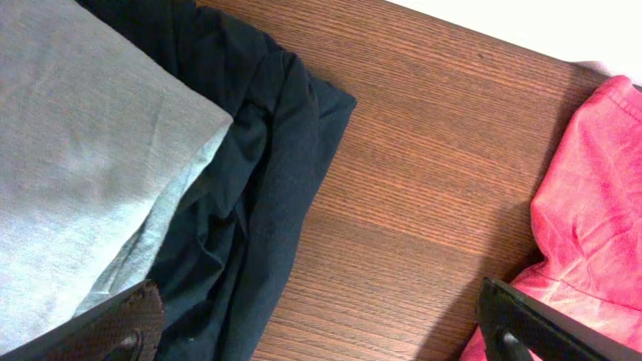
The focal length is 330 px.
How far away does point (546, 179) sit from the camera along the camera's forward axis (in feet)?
0.74

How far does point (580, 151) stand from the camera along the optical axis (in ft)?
0.74

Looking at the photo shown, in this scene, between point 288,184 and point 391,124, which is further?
point 391,124

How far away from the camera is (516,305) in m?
0.08

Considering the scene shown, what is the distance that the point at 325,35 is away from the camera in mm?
217

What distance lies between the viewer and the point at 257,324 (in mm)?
166

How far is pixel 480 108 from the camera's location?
0.741 feet

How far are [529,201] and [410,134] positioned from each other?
0.10 meters

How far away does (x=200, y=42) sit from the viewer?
18.0 cm

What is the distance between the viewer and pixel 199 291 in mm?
167

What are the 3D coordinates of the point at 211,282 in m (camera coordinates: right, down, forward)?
(-0.057, 0.052, 0.169)

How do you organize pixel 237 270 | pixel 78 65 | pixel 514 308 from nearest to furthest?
pixel 514 308
pixel 78 65
pixel 237 270

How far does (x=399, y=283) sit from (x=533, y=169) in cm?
12.4

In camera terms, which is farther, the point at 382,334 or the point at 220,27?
the point at 382,334

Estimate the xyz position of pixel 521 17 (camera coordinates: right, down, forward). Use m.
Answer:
(0.126, -0.103, 0.203)

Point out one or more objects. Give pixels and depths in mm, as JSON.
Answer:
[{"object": "shirt sleeve", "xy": [592, 202], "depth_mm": 225}]

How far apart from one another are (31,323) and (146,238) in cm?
5.5

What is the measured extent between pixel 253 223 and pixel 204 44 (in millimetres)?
102
